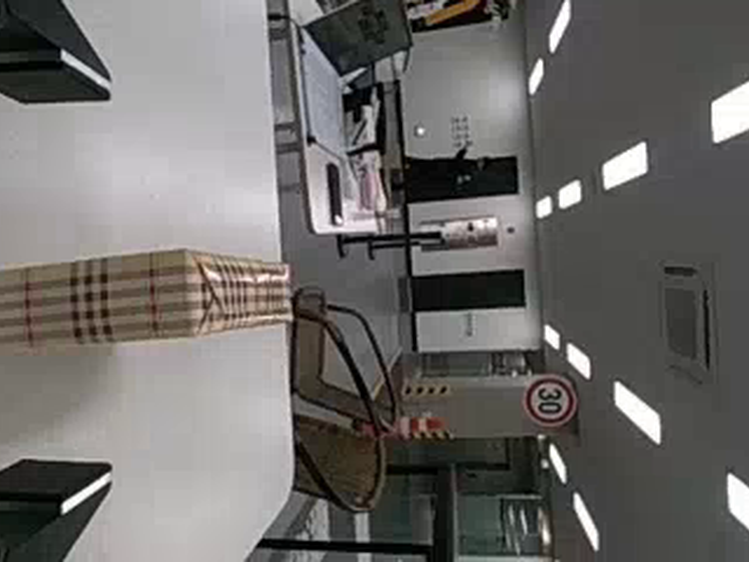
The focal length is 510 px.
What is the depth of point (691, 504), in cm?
392.2
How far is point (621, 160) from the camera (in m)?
5.030
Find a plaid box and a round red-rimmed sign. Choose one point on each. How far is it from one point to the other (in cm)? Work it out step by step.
Plaid box: pixel (183, 293), depth: about 17.1 cm
Round red-rimmed sign: pixel (551, 394), depth: about 459.1 cm
Offset in the image plane: about 211.5 cm
Depth offset = 459.1 - 17.1 = 442.0 cm
Distance = sqrt(offset in the image plane^2 + depth offset^2) = sqrt(211.5^2 + 442.0^2) = 490.0 cm
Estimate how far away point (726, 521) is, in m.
3.446
